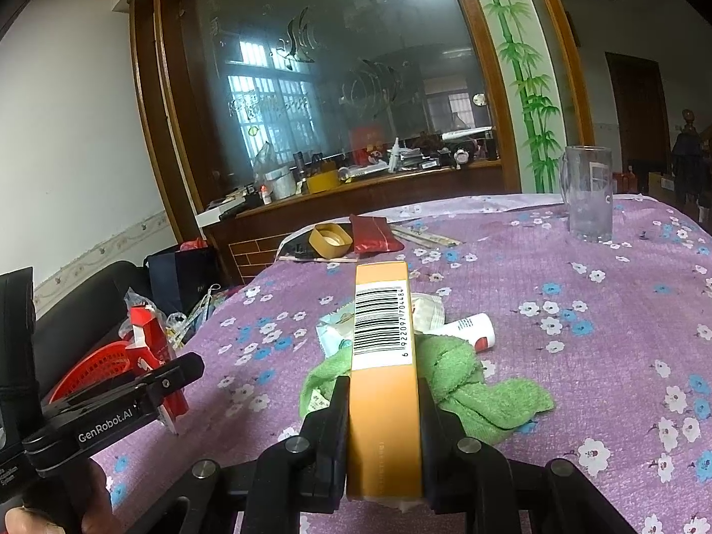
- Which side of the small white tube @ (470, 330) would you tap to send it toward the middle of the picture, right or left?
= right
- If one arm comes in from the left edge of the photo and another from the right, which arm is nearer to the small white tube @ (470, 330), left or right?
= right
